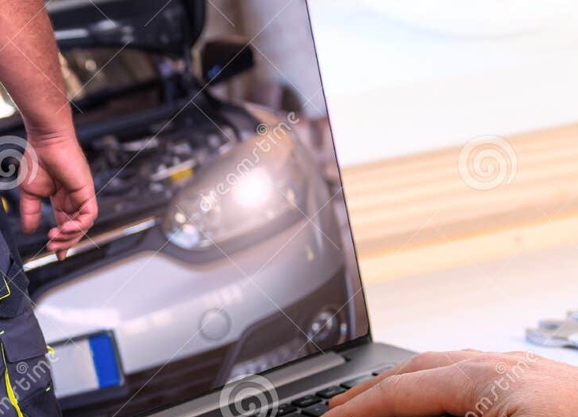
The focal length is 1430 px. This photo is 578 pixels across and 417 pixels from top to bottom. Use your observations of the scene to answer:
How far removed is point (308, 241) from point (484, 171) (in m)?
0.35

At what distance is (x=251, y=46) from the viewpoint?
0.97 m

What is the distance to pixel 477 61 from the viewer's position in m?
1.28

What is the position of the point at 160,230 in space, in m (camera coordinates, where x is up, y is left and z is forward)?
(-0.01, 0.08, 0.93)

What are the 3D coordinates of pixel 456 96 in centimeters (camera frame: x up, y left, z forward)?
(10, -14, 124)

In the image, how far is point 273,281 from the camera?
0.97 m

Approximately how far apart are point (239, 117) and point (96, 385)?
21 centimetres

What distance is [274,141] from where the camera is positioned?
0.98m

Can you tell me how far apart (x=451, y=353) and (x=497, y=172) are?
16.4 inches

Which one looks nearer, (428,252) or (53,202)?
(53,202)

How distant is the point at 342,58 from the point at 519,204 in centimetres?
21

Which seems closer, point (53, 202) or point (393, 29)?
point (53, 202)

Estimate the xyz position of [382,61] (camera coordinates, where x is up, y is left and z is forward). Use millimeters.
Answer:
(131, -83, 1288)

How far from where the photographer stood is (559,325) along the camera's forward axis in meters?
1.07

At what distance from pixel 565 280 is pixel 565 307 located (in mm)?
74

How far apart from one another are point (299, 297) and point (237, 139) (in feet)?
0.37

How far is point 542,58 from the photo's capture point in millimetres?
1273

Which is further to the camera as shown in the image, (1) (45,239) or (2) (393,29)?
(2) (393,29)

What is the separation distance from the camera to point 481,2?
1.33 metres

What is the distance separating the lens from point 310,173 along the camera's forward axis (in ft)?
3.27

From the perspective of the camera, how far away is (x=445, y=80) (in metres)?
1.23
